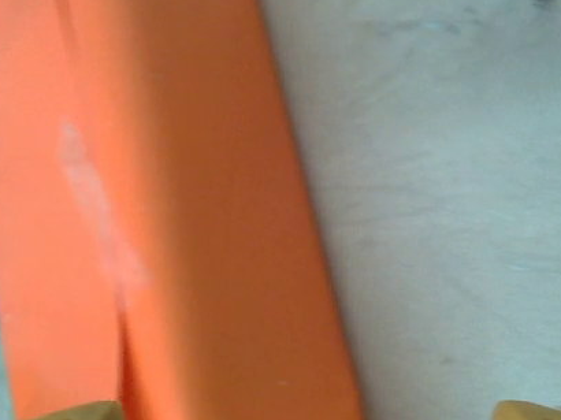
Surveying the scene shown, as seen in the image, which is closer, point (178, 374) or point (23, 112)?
point (178, 374)

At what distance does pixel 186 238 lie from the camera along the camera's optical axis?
6.38 inches

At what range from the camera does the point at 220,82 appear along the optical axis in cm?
18.4

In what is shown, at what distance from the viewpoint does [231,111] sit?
184mm

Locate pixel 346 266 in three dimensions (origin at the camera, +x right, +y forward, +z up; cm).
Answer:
(2.4, 19.1, -2.0)

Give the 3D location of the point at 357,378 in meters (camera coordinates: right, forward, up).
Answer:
(0.028, 0.190, -0.061)

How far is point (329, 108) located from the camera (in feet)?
0.630

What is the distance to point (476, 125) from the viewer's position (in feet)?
0.499

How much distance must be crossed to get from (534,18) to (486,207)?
0.168ft

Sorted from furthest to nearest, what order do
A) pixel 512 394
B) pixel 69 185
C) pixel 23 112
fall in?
pixel 23 112, pixel 69 185, pixel 512 394

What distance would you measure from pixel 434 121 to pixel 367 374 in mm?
90

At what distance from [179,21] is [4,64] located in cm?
8.4

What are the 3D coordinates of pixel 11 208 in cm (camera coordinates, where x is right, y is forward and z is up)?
(-11.0, 22.6, 0.0)

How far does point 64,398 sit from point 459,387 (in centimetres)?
13.9

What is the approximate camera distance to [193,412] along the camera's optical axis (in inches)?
6.18

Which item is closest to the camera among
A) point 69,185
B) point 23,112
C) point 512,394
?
point 512,394

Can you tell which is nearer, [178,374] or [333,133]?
[178,374]

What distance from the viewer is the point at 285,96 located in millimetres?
208

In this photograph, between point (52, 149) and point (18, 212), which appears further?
point (18, 212)

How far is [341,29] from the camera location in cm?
18.6

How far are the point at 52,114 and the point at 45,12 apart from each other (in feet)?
0.106

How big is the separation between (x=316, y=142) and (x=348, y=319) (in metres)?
0.065

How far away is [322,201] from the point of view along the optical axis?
19.7 cm
